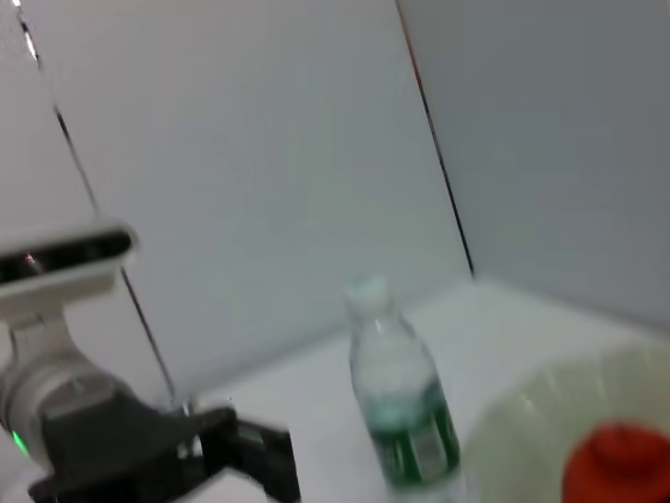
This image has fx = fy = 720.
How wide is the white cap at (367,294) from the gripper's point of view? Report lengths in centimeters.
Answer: about 2.9 cm
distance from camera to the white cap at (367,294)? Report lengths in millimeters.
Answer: about 479 mm
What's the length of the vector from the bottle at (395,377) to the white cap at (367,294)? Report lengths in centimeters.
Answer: about 6.0 cm
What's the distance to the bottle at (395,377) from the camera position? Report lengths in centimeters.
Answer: about 48.6 cm
